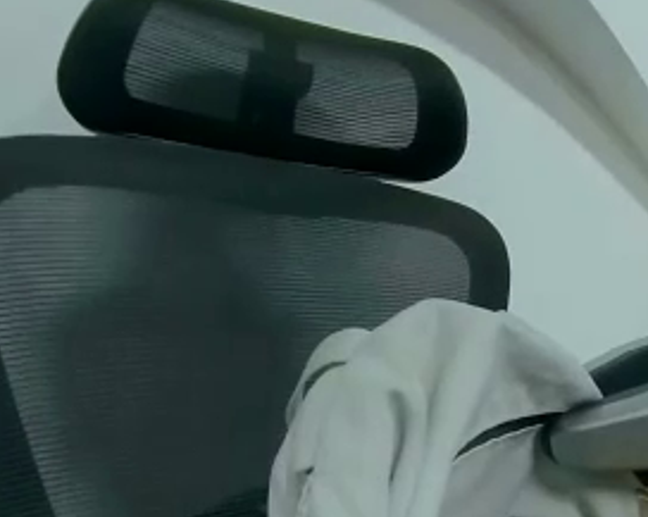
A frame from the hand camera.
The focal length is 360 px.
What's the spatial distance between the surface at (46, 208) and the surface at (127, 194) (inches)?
2.3 in
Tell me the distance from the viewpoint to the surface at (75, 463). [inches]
8.2 in
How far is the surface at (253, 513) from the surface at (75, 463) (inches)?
5.9 in
